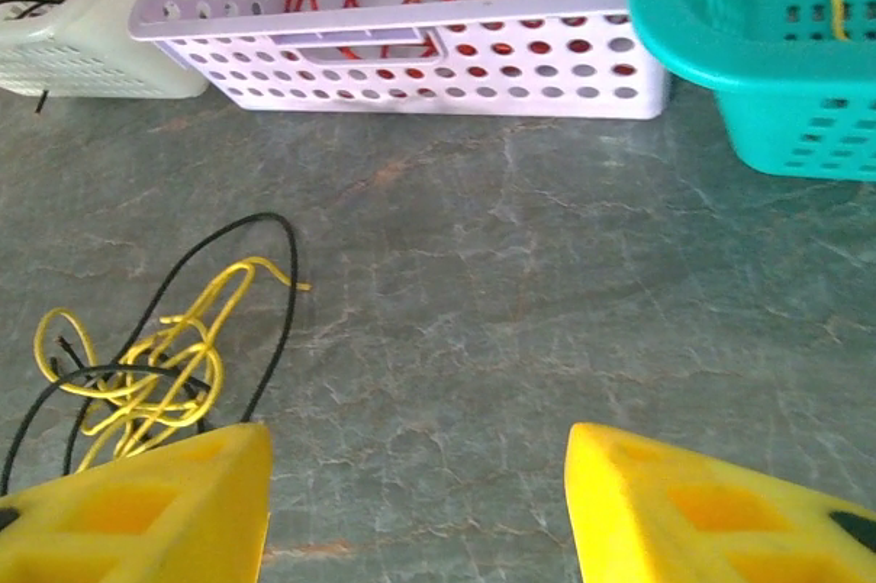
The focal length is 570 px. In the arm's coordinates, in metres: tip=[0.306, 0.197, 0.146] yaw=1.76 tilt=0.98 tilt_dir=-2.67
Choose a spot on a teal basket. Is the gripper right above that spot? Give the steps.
Teal basket: at (733, 6)
Where the gripper would land: (557, 489)
Error right in the image ~ 0.090 m
Error up in the image ~ 0.163 m
Image right, in the arm's axes = (cos(yaw), sin(yaw)) = (cos(1.76), sin(1.76)) = (-0.188, 0.982)
Image up, in the arm's axes = (-sin(yaw), cos(yaw)) = (-0.982, -0.188)
Move = error right * image right + error up * image up = 0.090 * (-0.188, 0.982) + 0.163 * (-0.982, -0.188) = (-0.177, 0.058) m
Goal = tip + move = (0.306, 0.197) + (-0.177, 0.058) = (0.129, 0.255) m
Distance to move = sqrt((-0.177)**2 + 0.058**2) = 0.186 m
Lined up (within 0.02 m)? 0.186 >= 0.02, so no
